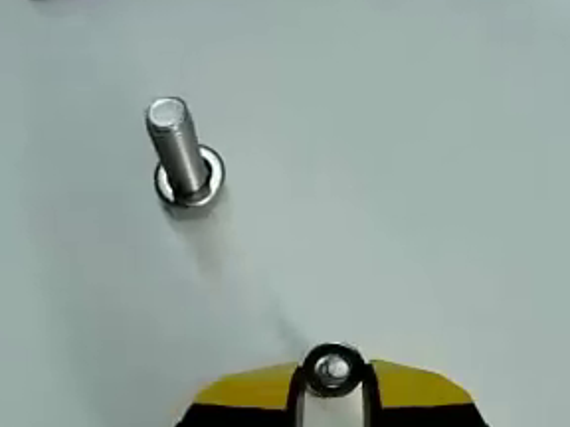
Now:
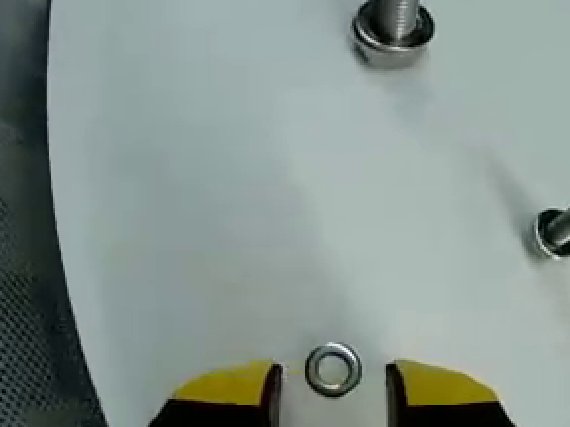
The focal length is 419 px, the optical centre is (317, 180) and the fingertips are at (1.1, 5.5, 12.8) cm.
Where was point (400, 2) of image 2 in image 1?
[184, 165]
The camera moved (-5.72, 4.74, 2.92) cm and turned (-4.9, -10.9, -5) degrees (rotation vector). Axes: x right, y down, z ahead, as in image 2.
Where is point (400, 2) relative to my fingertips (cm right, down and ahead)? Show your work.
Same point in image 1: (184, 165)
Lens distortion: too large to triangulate
Depth by eye ~ 15.7 cm
Right of the camera ~ 3.4 cm
Down from the camera ~ -7.2 cm
From the fingertips = (right, down, depth) - fingertips = (3.4, -7.2, 15.7) - (1.1, 5.5, 12.8) = (2.3, -12.7, 2.9) cm
Between the fingers? no
